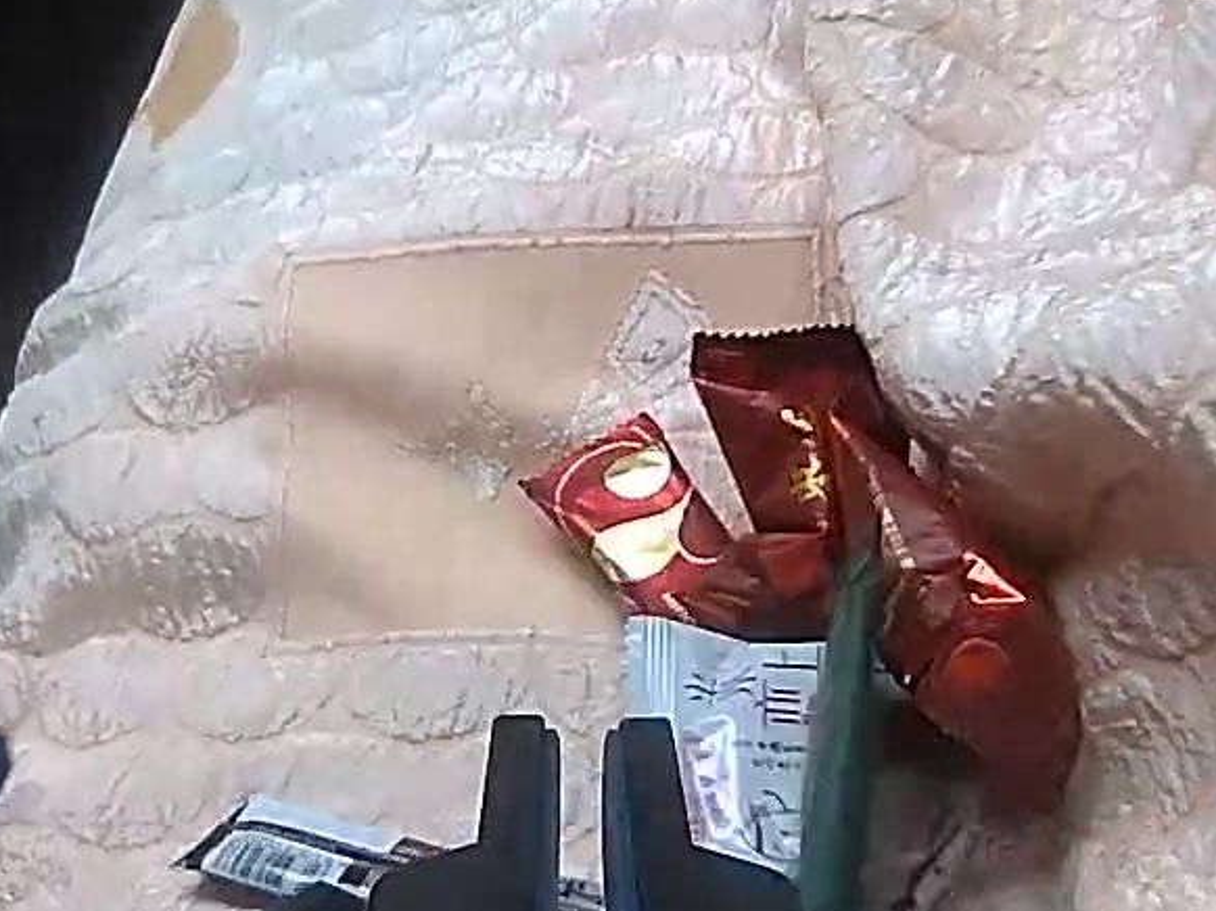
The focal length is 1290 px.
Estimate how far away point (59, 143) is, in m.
0.727
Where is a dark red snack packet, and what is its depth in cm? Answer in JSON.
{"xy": [972, 638], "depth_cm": 20.5}
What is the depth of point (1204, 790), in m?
0.181
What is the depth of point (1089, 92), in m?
0.267
